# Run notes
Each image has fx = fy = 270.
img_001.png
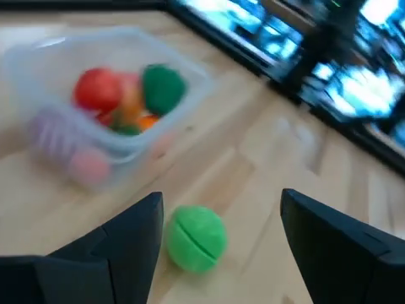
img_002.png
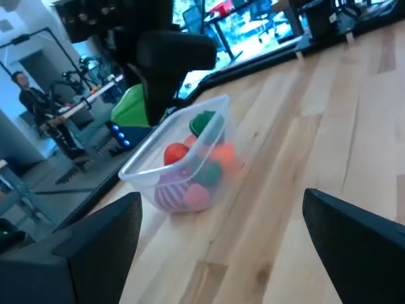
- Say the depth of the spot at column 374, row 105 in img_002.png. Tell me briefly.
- 14.2 in, roughly.
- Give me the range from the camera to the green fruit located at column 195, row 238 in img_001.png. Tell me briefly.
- It's roughly 8.2 in from the lens.
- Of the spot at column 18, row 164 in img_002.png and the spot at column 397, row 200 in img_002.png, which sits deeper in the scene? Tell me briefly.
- That's the spot at column 18, row 164 in img_002.png.
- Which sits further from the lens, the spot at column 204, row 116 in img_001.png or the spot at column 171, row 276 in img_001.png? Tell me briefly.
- The spot at column 204, row 116 in img_001.png is further away.
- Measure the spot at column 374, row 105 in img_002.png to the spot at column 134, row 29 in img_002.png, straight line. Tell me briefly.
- approx 12.2 in
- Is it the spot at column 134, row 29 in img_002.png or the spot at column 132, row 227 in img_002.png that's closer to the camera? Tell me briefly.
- It looks like the spot at column 132, row 227 in img_002.png is nearer.
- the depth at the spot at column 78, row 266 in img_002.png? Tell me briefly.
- Somewhere near 2.4 in.
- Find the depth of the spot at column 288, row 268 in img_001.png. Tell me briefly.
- The spot at column 288, row 268 in img_001.png sits about 11.1 in away.
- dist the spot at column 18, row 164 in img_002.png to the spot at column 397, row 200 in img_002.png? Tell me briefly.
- Roughly 212.5 in in a straight line.
